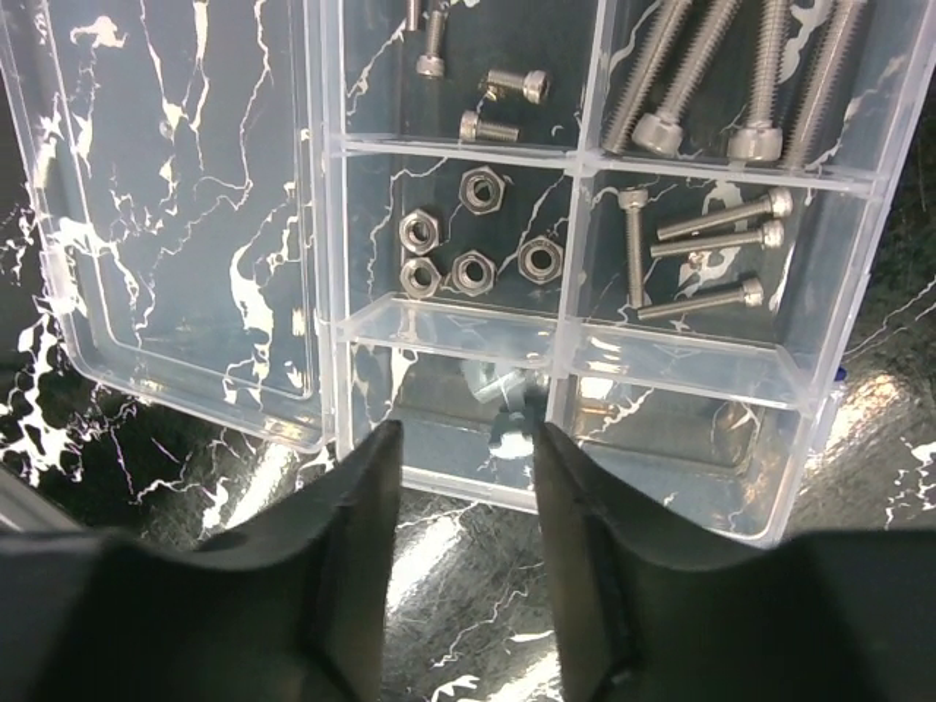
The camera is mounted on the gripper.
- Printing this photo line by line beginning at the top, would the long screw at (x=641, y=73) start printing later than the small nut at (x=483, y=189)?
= no
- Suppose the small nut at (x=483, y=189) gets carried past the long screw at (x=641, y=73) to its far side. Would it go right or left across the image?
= right
